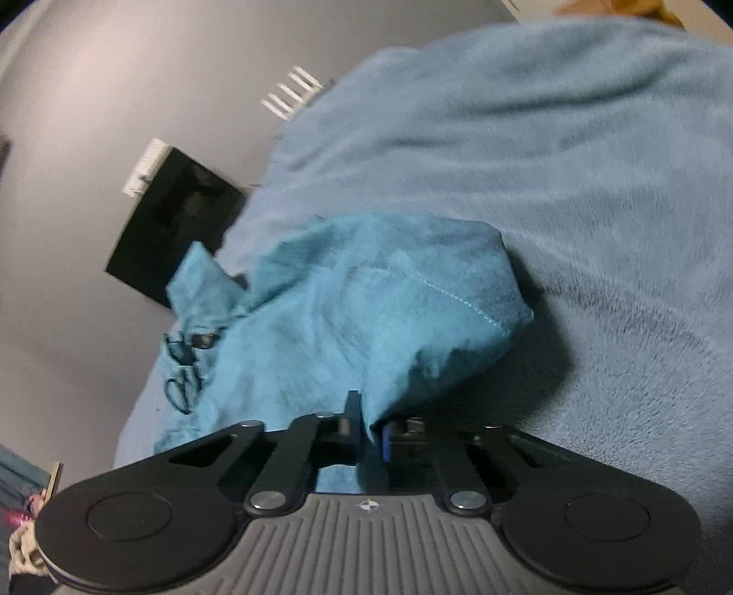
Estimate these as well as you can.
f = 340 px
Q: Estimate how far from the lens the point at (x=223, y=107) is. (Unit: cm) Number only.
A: 146.3
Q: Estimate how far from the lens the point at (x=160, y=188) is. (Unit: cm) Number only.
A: 141.9
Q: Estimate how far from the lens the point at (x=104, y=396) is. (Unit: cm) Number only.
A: 189.3
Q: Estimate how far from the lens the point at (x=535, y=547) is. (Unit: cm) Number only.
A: 4.1
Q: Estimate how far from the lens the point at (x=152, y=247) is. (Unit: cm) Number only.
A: 152.3
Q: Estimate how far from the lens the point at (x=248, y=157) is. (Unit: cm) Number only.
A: 162.1
